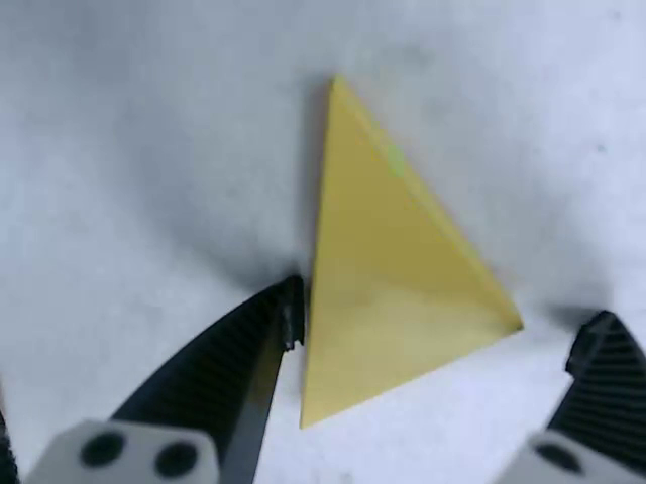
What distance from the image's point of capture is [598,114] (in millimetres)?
91

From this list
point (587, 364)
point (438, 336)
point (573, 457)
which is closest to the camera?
point (573, 457)

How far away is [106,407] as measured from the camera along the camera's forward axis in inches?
5.92

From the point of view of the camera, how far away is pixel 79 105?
10.2 centimetres

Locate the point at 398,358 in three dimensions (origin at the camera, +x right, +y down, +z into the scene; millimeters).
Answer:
(18, 32, 127)

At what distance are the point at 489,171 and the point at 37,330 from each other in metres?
0.134

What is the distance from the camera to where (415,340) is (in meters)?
0.123

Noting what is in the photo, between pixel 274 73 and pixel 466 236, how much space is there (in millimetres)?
57

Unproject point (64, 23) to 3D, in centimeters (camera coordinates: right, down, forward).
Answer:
(-5.6, -4.5, 9.4)

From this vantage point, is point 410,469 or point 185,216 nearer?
point 185,216

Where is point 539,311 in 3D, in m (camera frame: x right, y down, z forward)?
(0.052, 0.017, 0.115)

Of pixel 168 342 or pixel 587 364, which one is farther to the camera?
pixel 168 342

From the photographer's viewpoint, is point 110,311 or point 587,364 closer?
point 587,364

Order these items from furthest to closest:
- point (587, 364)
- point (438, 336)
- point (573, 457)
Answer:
point (438, 336)
point (587, 364)
point (573, 457)

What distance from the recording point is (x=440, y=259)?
11.2 cm

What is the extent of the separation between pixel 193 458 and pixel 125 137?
0.233 feet

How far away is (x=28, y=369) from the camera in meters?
0.145

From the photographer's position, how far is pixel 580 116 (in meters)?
0.092

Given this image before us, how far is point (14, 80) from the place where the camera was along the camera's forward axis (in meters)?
0.101

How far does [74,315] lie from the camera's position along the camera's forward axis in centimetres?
13.2

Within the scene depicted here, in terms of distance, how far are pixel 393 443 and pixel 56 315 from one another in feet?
0.358

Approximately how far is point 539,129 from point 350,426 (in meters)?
0.102

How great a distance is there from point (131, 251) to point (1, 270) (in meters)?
0.041
